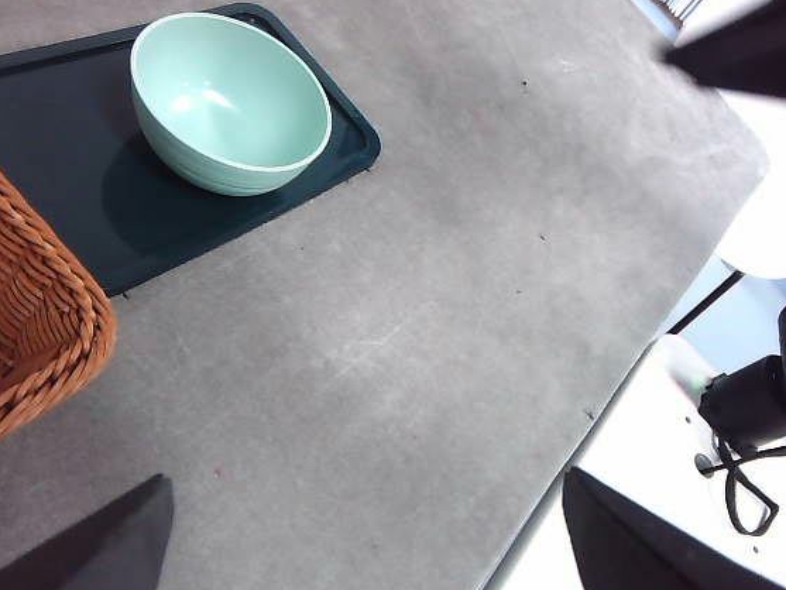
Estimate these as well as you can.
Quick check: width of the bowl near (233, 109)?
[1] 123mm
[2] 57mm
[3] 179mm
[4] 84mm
1

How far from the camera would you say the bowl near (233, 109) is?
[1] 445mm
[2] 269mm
1

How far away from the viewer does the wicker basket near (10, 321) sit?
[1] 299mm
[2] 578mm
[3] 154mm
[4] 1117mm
1

